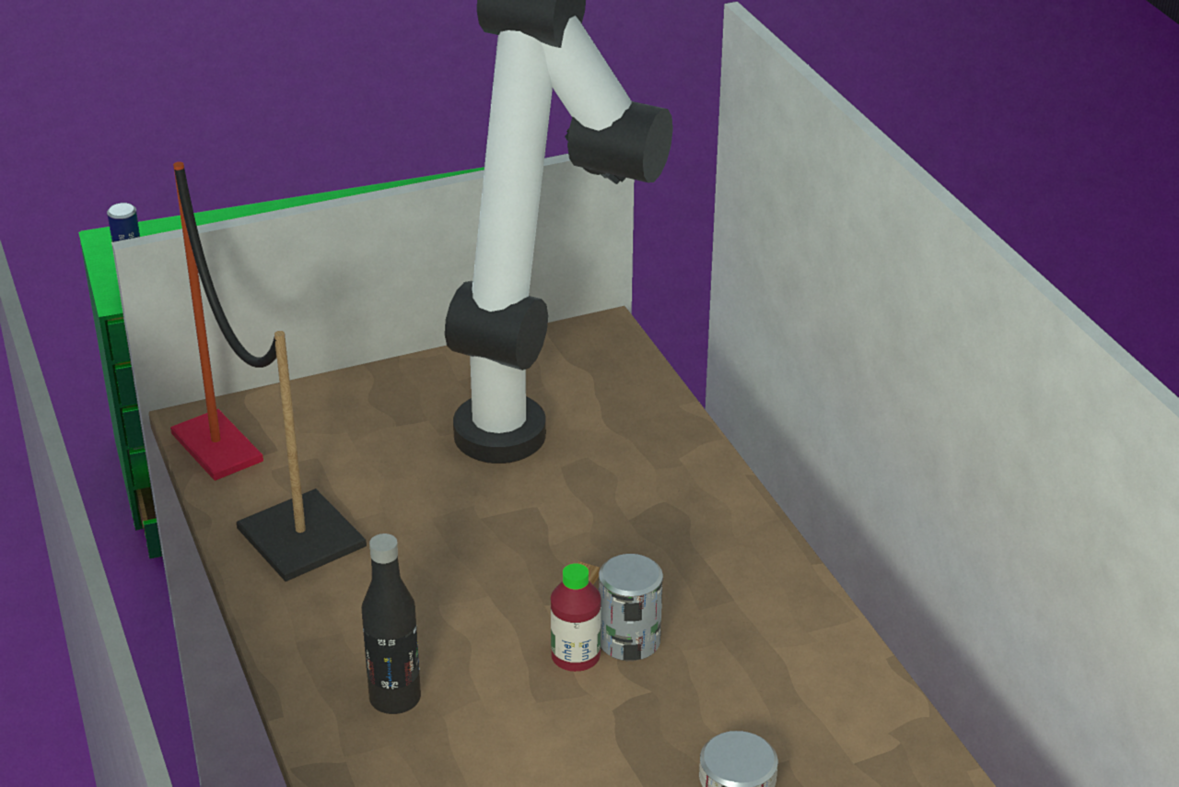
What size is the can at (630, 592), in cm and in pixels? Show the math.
Real size ≈ 12.6 cm
Endpoints: (630, 554), (630, 660)
Size in pixels = 660 - 554 = 106 px
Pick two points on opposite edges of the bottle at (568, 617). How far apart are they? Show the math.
Real size ≈ 5.6 cm
Endpoints: (551, 617), (600, 617)
Size in pixels = 600 - 551 = 49 px
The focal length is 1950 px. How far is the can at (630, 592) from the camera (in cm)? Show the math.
Depth = focal length * real size / size in pixels = 1950 * 12.6 / 106 = 231.8 cm
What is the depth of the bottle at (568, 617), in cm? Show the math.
Depth = focal length * real size / size in pixels = 1950 * 5.6 / 49 = 222.9 cm
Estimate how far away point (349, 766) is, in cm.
216.6
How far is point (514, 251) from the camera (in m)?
2.479
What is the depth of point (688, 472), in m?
2.597
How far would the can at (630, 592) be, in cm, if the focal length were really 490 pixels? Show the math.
Depth = focal length * real size / size in pixels = 490 * 12.6 / 106 = 58.2 cm
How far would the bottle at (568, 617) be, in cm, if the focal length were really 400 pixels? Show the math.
Depth = focal length * real size / size in pixels = 400 * 5.6 / 49 = 45.7 cm
